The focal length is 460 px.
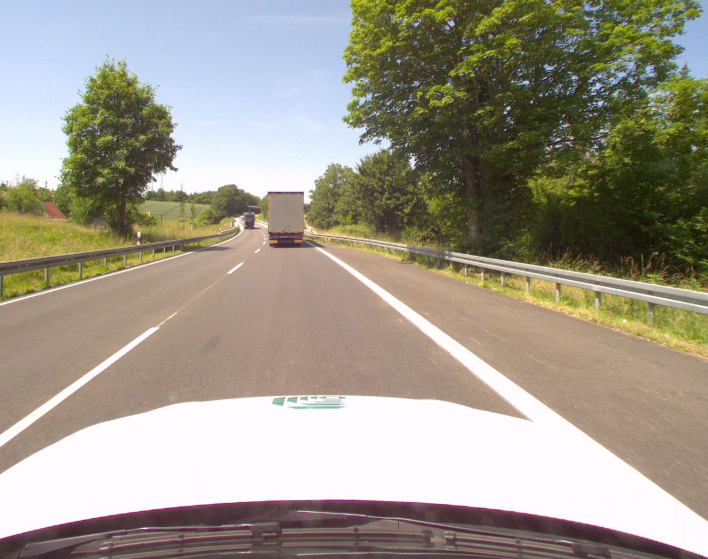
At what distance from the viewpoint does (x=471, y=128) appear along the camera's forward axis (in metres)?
17.0

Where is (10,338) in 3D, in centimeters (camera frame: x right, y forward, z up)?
(-458, 569, -78)

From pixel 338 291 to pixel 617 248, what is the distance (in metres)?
14.8

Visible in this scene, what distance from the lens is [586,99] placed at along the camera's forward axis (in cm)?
1510

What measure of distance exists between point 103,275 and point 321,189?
6372 centimetres

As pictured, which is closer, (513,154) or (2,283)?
(2,283)

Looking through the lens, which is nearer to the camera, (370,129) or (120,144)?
(370,129)

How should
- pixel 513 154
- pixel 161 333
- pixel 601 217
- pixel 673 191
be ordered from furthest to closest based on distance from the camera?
pixel 601 217 > pixel 673 191 > pixel 513 154 > pixel 161 333

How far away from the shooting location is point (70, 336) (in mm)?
5853

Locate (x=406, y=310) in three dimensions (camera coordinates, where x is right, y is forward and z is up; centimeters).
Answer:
(83, 803, -49)

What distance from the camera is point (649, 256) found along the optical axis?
63.8 ft

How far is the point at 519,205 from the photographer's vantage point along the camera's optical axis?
1787 centimetres

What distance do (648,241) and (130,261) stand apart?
20813mm

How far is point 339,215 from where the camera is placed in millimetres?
73925

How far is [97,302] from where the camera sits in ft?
27.7

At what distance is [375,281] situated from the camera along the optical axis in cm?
1180

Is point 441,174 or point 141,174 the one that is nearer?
point 441,174

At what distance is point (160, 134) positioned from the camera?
3006cm

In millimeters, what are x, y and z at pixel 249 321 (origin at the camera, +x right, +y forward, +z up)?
(-1648, 7009, -638)

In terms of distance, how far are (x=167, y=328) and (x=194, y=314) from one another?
992mm

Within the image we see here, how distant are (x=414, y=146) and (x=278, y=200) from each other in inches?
626

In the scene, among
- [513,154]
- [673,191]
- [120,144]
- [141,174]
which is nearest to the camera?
[513,154]

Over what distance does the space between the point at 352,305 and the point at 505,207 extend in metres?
11.2
